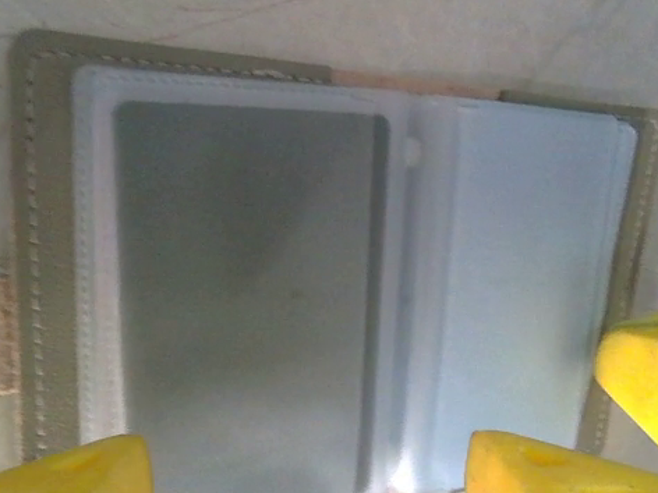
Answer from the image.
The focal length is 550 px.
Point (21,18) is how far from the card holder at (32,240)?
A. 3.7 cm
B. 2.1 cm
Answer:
A. 3.7 cm
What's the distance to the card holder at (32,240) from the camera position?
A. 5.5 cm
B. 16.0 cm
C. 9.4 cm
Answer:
C. 9.4 cm
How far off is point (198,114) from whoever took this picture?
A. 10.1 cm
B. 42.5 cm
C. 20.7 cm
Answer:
A. 10.1 cm
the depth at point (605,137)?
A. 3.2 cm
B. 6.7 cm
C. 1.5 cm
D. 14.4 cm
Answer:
D. 14.4 cm
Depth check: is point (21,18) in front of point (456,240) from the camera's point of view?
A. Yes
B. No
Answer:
A. Yes
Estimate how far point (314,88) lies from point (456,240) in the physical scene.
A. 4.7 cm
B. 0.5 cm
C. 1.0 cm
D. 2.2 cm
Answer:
A. 4.7 cm
